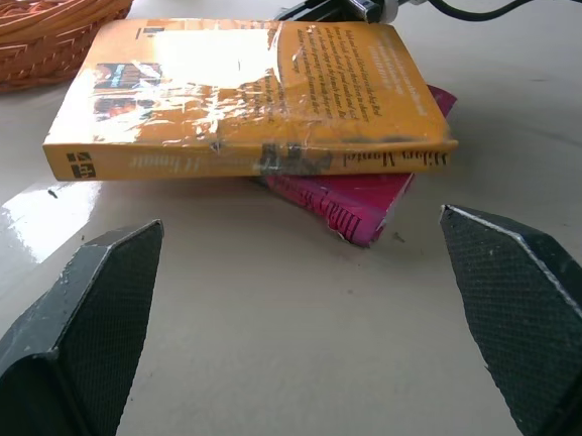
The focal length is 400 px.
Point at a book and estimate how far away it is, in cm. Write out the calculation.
Location: (171, 98)
Opposite edges: (64, 101), (428, 92)
Span in pixels = sqrt((428 - 64)^2 + (101 - 92)^2) = 364 px
Physical span: about 21.0 cm
Distance = focal length * physical span / span in pixels = 400 * 21.0 / 364 = 23.1 cm
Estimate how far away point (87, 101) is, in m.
0.22
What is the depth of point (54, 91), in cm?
32.6
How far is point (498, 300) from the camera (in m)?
0.08
